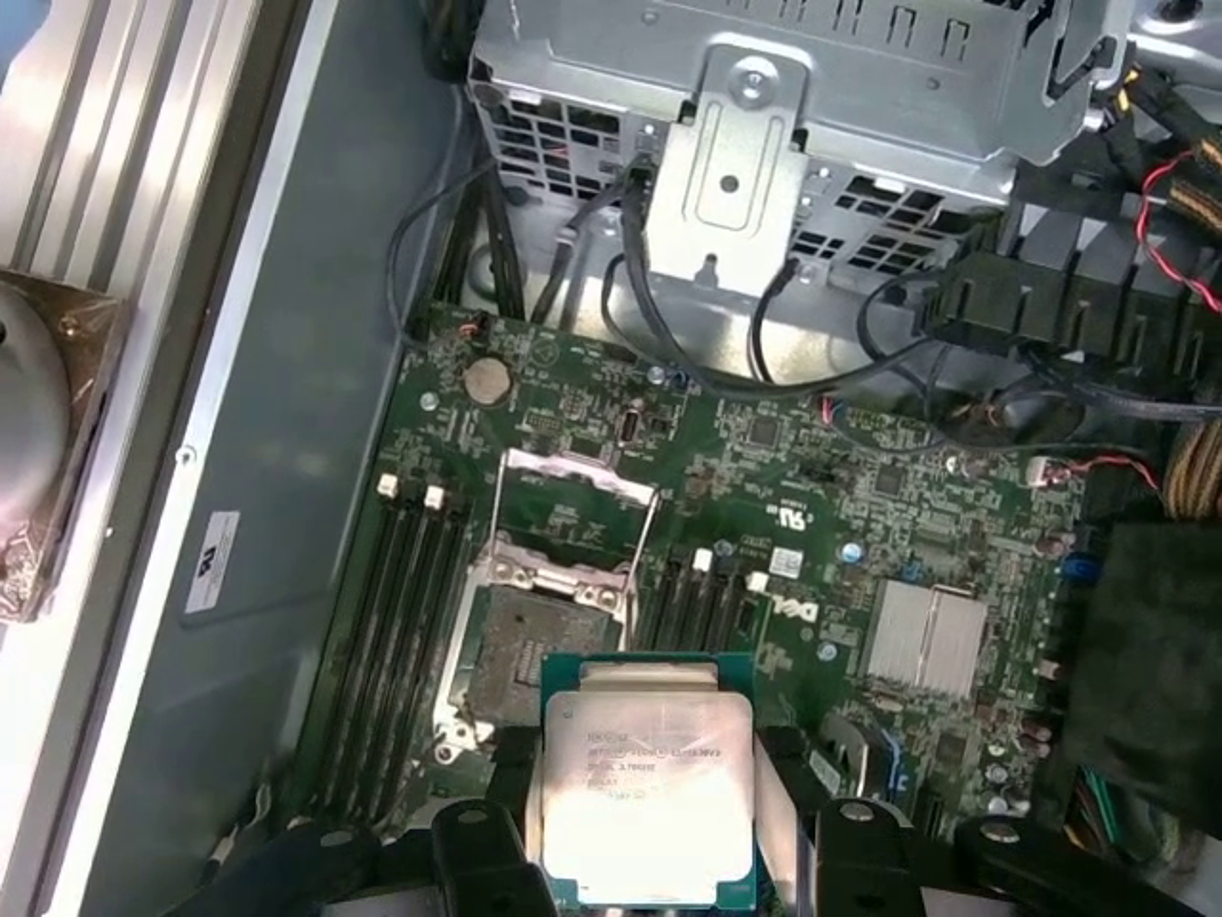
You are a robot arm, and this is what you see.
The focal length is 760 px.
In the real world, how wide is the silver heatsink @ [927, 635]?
4.6 centimetres
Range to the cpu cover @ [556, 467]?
33.2 centimetres
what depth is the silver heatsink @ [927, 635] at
31.6 centimetres
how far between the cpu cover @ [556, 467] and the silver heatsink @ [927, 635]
17.2 centimetres
